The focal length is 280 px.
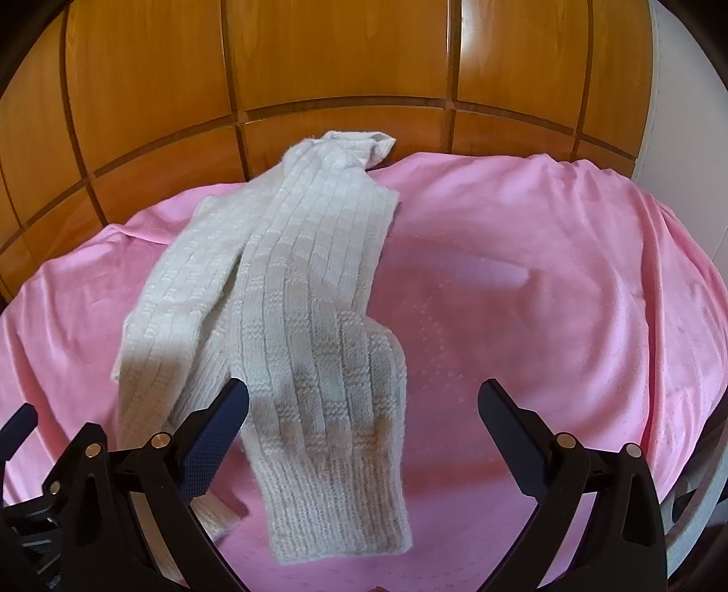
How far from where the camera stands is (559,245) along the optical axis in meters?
0.300

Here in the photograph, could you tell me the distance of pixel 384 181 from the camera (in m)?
0.371

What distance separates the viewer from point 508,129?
422 mm

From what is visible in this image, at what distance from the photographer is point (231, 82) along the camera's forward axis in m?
0.299

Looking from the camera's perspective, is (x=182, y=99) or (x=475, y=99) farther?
(x=475, y=99)

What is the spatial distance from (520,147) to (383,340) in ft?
1.762

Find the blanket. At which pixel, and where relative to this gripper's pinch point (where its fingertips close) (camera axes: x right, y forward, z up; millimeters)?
(546,283), offset (194, 126, 57)

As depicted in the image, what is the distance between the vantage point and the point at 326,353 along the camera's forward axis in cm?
16.8

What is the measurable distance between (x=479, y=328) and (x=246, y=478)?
215 millimetres

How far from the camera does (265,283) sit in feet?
0.667

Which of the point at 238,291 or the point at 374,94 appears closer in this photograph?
the point at 238,291

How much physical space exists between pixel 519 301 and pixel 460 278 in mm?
63

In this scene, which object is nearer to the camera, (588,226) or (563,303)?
(563,303)

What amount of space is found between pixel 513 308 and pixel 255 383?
0.223 m

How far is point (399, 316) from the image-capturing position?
23.6cm

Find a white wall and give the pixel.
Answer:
(683,114)

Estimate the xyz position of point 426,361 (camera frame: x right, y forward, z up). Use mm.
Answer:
(47, 210, -46)

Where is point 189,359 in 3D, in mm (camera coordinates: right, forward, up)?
(-120, 162, -39)

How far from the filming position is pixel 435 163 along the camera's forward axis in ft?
1.325
